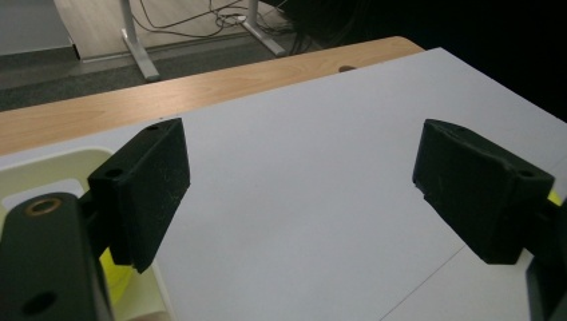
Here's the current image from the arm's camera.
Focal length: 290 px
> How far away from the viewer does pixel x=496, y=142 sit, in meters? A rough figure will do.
~0.43 m
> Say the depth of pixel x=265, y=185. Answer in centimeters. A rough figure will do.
~31 cm
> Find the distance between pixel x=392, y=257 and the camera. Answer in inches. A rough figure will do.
~11 in
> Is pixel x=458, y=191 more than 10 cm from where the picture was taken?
no
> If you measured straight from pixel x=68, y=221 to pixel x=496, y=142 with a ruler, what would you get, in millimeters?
~519 mm
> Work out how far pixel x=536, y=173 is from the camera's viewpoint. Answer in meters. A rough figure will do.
~0.07 m
